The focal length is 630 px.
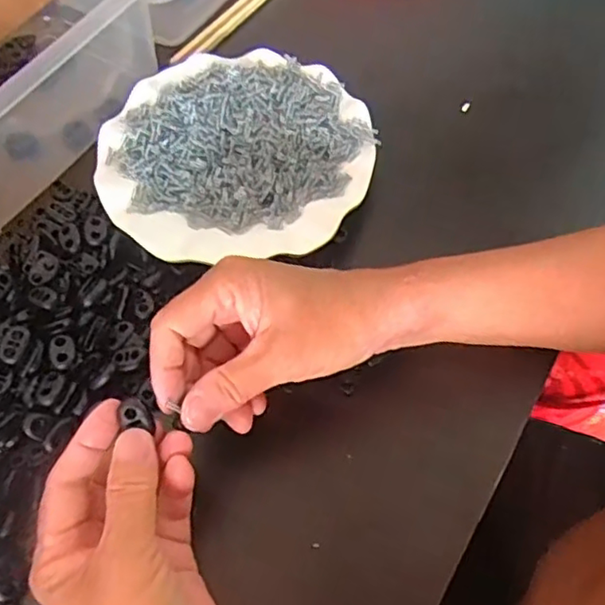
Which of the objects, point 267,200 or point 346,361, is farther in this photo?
point 267,200

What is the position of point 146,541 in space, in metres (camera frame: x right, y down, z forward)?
(-0.065, 0.099, 0.259)

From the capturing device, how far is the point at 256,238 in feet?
1.313

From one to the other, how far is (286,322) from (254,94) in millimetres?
217

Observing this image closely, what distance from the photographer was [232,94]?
0.440 m

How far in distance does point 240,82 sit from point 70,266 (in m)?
0.176

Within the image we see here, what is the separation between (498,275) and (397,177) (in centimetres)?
14.5

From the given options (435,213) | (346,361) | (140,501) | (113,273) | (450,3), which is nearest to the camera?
(140,501)

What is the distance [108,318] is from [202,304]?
10.8 centimetres

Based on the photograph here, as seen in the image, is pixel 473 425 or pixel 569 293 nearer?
pixel 569 293

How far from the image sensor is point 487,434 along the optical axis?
0.350m

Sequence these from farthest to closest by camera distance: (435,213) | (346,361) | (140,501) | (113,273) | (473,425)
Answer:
1. (435,213)
2. (113,273)
3. (473,425)
4. (346,361)
5. (140,501)

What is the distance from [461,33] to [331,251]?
0.797 feet

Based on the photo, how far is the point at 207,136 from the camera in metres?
0.430

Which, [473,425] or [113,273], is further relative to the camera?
[113,273]

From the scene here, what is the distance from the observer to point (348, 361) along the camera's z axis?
0.303 meters

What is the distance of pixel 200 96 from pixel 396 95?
0.156m

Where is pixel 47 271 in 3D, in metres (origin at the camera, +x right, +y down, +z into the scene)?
(-0.154, -0.019, 0.378)

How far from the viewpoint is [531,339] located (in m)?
0.335

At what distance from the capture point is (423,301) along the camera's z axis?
0.303 m

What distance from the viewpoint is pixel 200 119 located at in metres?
0.434

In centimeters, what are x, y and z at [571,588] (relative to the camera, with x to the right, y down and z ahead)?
(14.1, 15.0, 32.8)

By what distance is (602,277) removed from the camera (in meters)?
0.315
